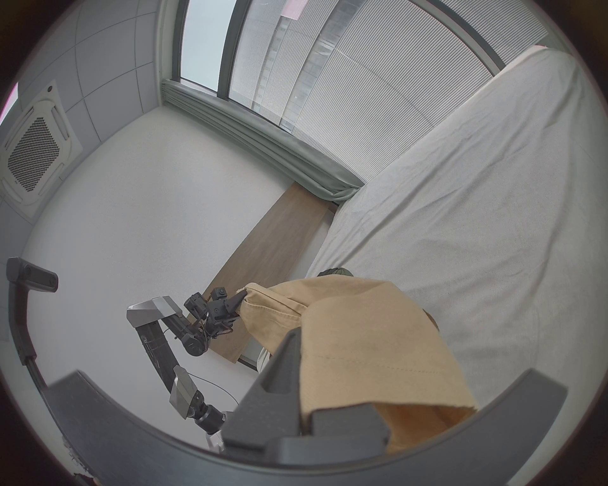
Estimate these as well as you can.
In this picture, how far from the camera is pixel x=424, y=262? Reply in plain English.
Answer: Looking through the camera, pixel x=424, y=262 is about 339 mm away.
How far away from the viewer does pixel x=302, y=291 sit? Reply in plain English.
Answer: The camera depth at pixel x=302, y=291 is 283 mm.
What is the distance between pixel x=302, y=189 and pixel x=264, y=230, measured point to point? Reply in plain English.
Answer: The distance separating pixel x=302, y=189 and pixel x=264, y=230 is roughly 544 mm.
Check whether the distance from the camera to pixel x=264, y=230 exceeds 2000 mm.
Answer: no
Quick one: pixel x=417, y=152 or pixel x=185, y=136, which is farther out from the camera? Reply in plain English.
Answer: Of pixel x=185, y=136 and pixel x=417, y=152, the one farther from the camera is pixel x=185, y=136.
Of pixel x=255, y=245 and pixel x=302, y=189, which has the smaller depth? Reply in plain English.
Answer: Checking pixel x=255, y=245 against pixel x=302, y=189, the one with less depth is pixel x=255, y=245.
